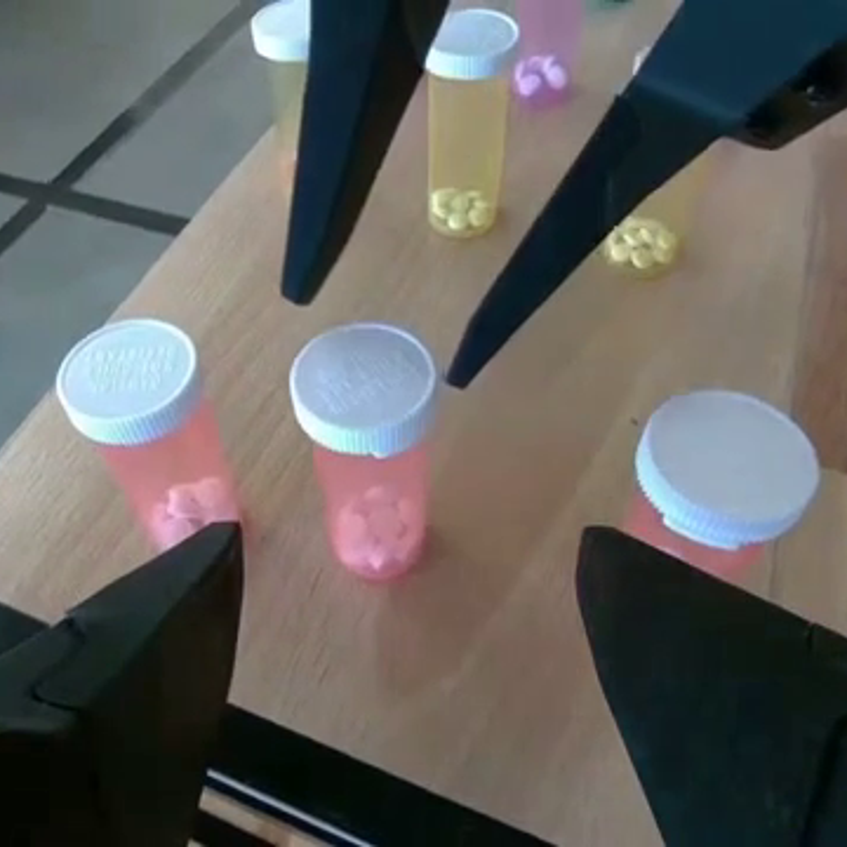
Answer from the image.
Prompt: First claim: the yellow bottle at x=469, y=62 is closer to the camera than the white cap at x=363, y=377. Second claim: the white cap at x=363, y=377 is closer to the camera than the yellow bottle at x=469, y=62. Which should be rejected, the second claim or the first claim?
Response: The first claim.

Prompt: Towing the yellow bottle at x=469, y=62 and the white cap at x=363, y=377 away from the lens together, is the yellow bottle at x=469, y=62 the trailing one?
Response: No.

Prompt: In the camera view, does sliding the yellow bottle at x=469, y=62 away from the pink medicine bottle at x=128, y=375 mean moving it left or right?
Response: Right.

